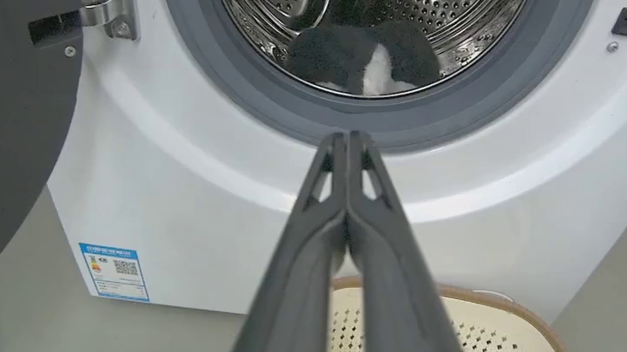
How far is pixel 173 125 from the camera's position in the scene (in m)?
0.421

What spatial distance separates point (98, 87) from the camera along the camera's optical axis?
379 millimetres

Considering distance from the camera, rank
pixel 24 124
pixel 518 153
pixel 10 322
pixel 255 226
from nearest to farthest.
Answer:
pixel 24 124
pixel 518 153
pixel 255 226
pixel 10 322

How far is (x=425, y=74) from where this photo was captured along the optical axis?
1.797 feet

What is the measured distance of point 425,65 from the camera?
0.551m

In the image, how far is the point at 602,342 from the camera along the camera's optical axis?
62.3 centimetres

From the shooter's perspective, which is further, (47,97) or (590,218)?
(590,218)

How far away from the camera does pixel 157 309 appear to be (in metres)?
0.628

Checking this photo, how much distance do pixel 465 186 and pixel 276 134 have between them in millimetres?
198

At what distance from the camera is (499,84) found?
0.353 meters

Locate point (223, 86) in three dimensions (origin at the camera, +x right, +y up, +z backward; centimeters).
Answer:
(-8.2, 8.1, -38.3)

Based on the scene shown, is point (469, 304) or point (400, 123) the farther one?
point (469, 304)

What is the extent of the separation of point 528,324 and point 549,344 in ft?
0.092

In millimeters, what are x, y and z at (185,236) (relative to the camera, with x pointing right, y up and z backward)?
(-143, -66, -500)

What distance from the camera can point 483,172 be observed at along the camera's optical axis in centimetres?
41.2

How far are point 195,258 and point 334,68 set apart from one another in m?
0.277

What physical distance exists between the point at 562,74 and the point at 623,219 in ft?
0.598

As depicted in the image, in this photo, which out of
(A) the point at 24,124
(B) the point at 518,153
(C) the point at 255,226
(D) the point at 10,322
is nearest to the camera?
(A) the point at 24,124

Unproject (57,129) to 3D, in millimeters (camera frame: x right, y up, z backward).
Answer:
(-194, 36, -336)

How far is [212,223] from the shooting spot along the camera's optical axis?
18.87 inches

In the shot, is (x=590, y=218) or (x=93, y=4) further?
(x=590, y=218)

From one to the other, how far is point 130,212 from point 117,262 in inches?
3.89

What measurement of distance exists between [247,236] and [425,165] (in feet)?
0.695
